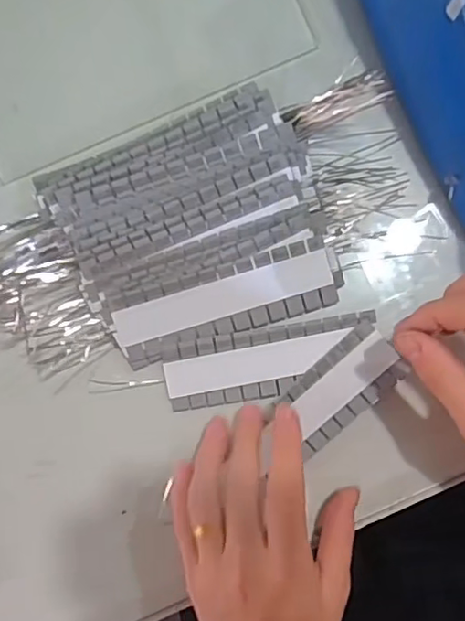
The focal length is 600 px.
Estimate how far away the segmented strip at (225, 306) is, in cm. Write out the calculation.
Edges: (116, 343), (336, 264)
Actual size ~ 13.4 cm
Size in pixels = sqrt((336 - 116)**2 + (343 - 264)**2) = 234 px
Depth = focal length * actual size / size in pixels = 600 * 13.4 / 234 = 34.4 cm
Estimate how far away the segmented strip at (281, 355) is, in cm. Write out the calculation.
Edges: (161, 371), (376, 320)
Actual size ~ 12.8 cm
Size in pixels = sqrt((376 - 161)**2 + (371 - 320)**2) = 221 px
Depth = focal length * actual size / size in pixels = 600 * 12.8 / 221 = 34.8 cm
